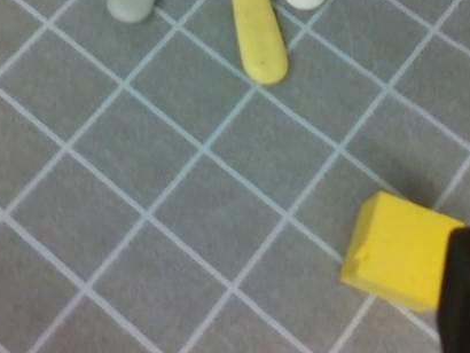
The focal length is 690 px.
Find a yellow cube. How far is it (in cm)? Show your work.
Pixel: (399, 251)
Edges: (383, 297), (418, 206)
Apparent size = sqrt((418 - 383)^2 + (297 - 206)^2) = 97 px
Actual size ≈ 4.0 cm
Depth = focal length * actual size / apparent size = 690 * 4.0 / 97 = 28.5 cm
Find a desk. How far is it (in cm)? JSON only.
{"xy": [26, 146], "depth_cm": 31.3}
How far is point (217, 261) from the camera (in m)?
0.30
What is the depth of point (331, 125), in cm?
32.3
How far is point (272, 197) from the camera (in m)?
0.31
